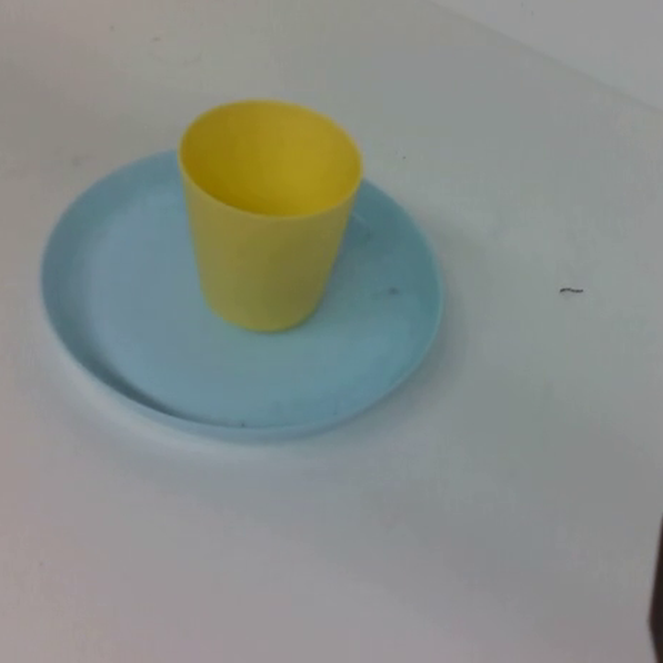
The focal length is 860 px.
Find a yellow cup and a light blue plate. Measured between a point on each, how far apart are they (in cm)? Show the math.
Yellow cup: pixel (270, 169), depth ≈ 39.5 cm
Light blue plate: pixel (127, 312), depth ≈ 40.4 cm
Difference across the image ≈ 9.4 cm
Depth difference = 40.4 − 39.5 = 0.9 cm
Straight-line distance = √(difference across the image² + depth difference²) = √(9.4² + 0.9²) = 9.4 cm
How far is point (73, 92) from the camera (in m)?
0.50
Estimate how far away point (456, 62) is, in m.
0.57
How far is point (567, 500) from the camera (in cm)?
38.1
